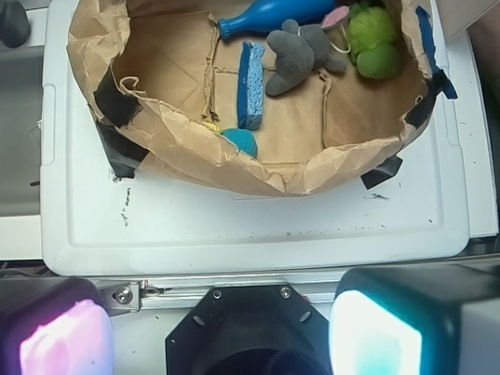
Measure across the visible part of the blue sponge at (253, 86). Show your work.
Actual size ≈ 2.3 cm
Edges: (237, 85), (263, 87)
Size in the image = √((263 - 237)² + (87 - 85)²) = 26 px
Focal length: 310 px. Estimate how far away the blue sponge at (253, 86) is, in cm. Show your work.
Depth = focal length × actual size / size in the image = 310 × 2.3 / 26 = 27.4 cm
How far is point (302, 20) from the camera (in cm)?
28.5
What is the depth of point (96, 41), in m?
0.20
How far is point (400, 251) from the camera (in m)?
0.27
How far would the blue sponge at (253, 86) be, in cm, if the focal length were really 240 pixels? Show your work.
Depth = focal length × actual size / size in the image = 240 × 2.3 / 26 = 21.2 cm
